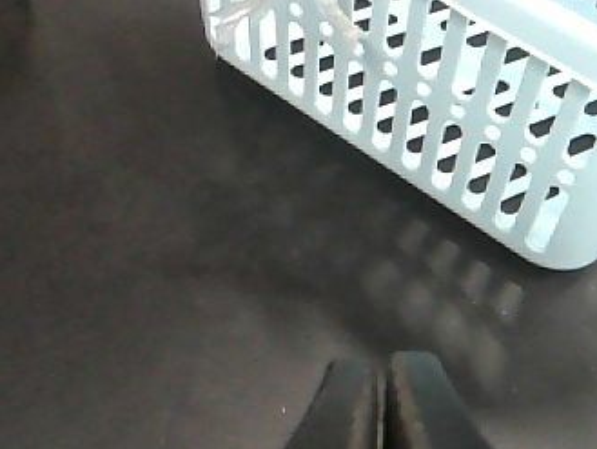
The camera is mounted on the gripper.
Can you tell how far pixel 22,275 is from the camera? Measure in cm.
From the viewpoint of this photo, pixel 22,275 is 38.0 cm away.

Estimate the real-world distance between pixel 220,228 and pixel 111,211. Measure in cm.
Pixel 220,228 and pixel 111,211 sit about 4.7 cm from each other.

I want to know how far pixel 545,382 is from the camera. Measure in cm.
The depth of pixel 545,382 is 36.2 cm.

